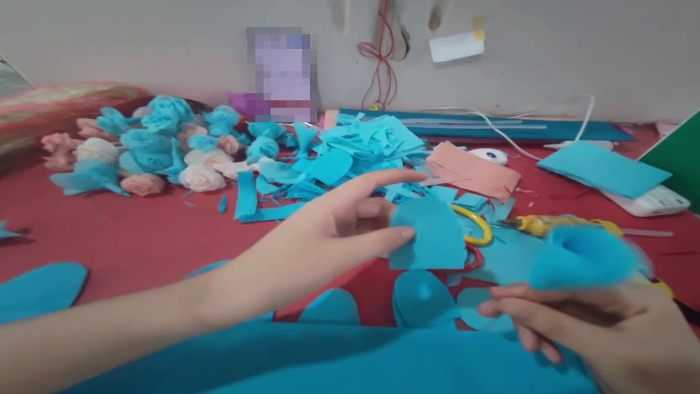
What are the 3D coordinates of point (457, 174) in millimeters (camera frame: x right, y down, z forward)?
(140, -39, 317)

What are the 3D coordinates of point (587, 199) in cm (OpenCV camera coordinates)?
(30.9, 0.4, 29.3)

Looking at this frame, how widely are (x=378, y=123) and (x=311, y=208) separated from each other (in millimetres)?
283

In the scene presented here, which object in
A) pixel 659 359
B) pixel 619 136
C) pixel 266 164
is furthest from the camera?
pixel 619 136

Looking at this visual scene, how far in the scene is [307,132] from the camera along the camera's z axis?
0.369 m

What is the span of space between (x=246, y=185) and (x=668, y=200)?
0.495 m

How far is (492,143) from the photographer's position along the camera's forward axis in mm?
393

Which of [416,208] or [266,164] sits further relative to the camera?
[266,164]

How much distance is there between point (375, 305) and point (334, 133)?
0.279 m

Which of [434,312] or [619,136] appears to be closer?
[434,312]

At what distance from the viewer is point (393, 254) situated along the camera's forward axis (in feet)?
0.493

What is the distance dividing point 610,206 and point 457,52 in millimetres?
346

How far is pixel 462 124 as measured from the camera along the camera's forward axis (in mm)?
402

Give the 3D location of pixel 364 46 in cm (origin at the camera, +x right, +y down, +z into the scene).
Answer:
(2.2, -28.5, 35.5)

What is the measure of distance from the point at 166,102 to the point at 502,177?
1.381ft

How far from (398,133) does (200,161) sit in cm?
24.6

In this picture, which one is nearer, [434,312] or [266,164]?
[434,312]

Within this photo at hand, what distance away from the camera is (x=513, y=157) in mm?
370

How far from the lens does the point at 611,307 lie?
0.110 meters

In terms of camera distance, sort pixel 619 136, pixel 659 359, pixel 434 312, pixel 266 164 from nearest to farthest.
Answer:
pixel 659 359
pixel 434 312
pixel 266 164
pixel 619 136

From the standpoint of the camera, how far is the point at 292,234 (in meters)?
0.130

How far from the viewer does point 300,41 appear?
367 mm

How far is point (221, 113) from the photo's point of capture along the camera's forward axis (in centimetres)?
33.6
